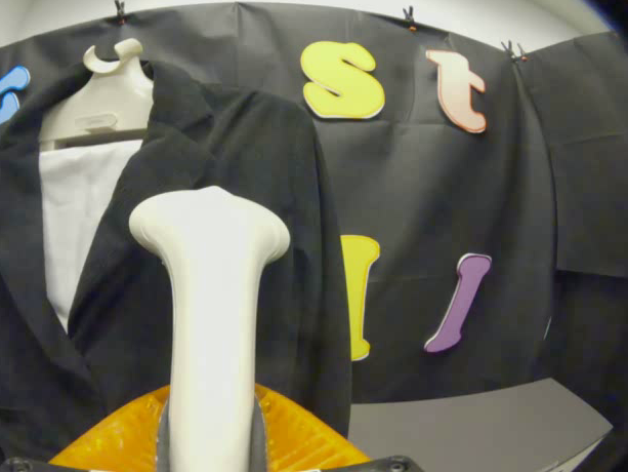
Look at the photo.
Query: what is distance between pixel 442,420 and the garment steamer located at 209,353
In cm, please. No need to be exact. Leave out the unit.
Result: 51
Query: From the camera, how far is the garment steamer located at 209,353? In cm, please. No need to be exact. Leave out the unit.
Result: 11
Query: Please determine whether pixel 442,420 is closer to the camera than pixel 346,308.
Result: no
Query: What's the camera depth reading for pixel 317,158? In cm, please. No need to be exact. Leave out the unit.
Result: 30
Query: Pixel 356,179 is how far from the camera? In cm, please. No need to be exact. Leave out the unit.
Result: 70
Query: I'm trying to figure out if pixel 378,110 or pixel 51,389 is closer to the camera. Which?
Result: pixel 51,389
